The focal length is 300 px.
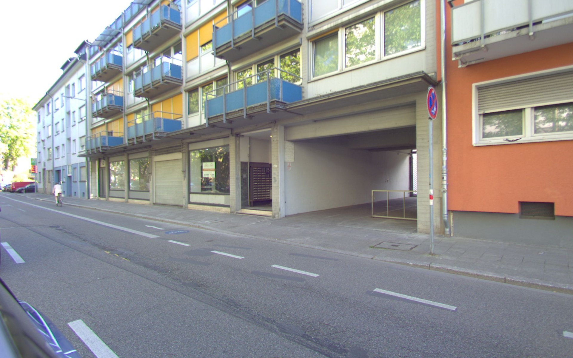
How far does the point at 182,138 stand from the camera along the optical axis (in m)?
14.9

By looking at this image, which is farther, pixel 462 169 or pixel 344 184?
pixel 344 184

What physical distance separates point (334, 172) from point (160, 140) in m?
8.95

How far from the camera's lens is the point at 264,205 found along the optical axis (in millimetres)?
14098

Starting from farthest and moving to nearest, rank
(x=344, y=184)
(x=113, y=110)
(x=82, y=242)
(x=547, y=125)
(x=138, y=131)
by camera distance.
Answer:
(x=113, y=110)
(x=138, y=131)
(x=344, y=184)
(x=82, y=242)
(x=547, y=125)

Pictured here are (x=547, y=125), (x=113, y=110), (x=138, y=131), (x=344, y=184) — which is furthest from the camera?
(x=113, y=110)

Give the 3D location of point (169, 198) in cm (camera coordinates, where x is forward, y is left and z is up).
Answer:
(1670, 629, -114)

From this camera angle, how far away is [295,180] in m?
11.7

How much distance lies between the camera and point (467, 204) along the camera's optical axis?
22.1 ft

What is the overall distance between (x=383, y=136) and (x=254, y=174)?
610cm

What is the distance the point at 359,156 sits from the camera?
1566 centimetres

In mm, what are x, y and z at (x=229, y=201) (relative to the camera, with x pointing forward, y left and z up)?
(13067, 2312, -1009)

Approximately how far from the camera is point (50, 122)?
3802cm

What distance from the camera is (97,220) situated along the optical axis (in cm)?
1316

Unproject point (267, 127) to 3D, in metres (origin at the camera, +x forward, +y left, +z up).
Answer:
(11.42, 0.54, 1.87)

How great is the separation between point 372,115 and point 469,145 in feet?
9.77

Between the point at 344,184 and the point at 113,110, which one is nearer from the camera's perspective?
the point at 344,184

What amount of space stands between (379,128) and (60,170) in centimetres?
3826

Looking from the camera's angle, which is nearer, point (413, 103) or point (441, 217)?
point (441, 217)

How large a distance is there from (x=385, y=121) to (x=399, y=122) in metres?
0.40

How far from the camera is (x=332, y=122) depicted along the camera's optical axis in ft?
32.8

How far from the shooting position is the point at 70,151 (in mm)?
32829

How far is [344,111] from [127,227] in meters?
8.58
